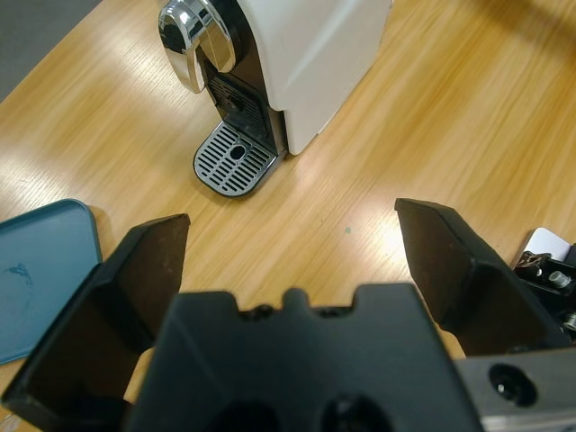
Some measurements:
nearer the camera? the spot at pixel (x=418, y=223) or the drip tray @ (x=235, y=159)
1) the drip tray @ (x=235, y=159) 2) the spot at pixel (x=418, y=223)
2)

Tell me the distance from the camera to the spot at pixel (x=86, y=30).
1) 72 cm 2) 22 cm 3) 131 cm 4) 40 cm
4)

Quick one: depth of the spot at pixel (x=120, y=277)?
1) 4 cm 2) 7 cm
2)

How far into the scene is the spot at pixel (x=213, y=214), counting from the camera?
1) 16 cm 2) 4 cm 3) 33 cm 4) 8 cm
3)

